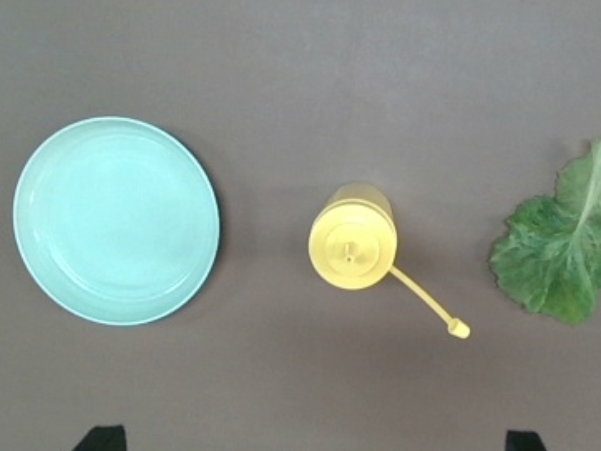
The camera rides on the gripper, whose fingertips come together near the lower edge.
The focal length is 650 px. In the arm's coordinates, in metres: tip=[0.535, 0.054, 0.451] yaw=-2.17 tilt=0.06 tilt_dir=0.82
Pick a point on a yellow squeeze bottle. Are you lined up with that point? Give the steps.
Yellow squeeze bottle: at (352, 236)
Where the gripper would land: (367, 256)
Gap right in the picture: about -0.010 m
Gap up in the picture: about 0.013 m
Picture right, in the arm's axes = (cos(yaw), sin(yaw)) = (cos(-2.17), sin(-2.17)) = (-0.564, -0.826)
Picture up, in the arm's axes = (-sin(yaw), cos(yaw)) = (0.826, -0.564)
Move = gap right * picture right + gap up * picture up = -0.010 * (-0.564, -0.826) + 0.013 * (0.826, -0.564) = (0.016, 0.001) m
Goal = tip + move = (0.535, 0.054) + (0.016, 0.001) = (0.551, 0.055) m
Distance to move = sqrt(0.016^2 + 0.001^2) = 0.016 m
Lined up (within 0.02 m)? 0.016 < 0.02, so yes
